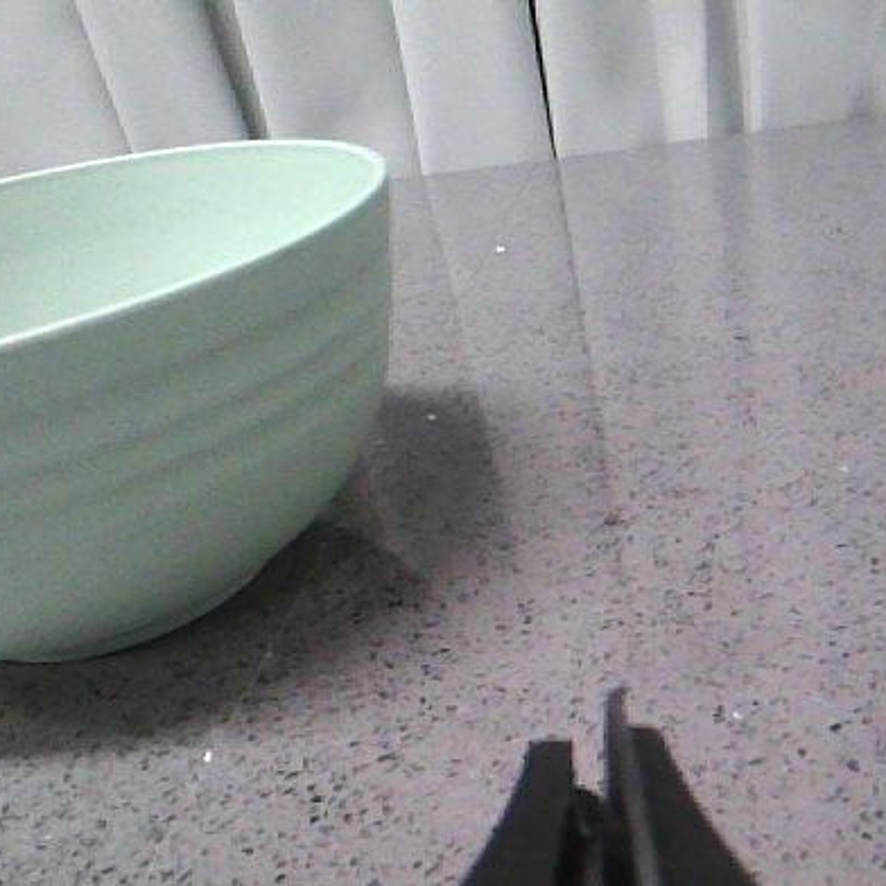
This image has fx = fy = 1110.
**up or down in the picture so the gripper points at the bowl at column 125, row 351**
up

**Please say if the bowl is on the left or right of the tool.**
left

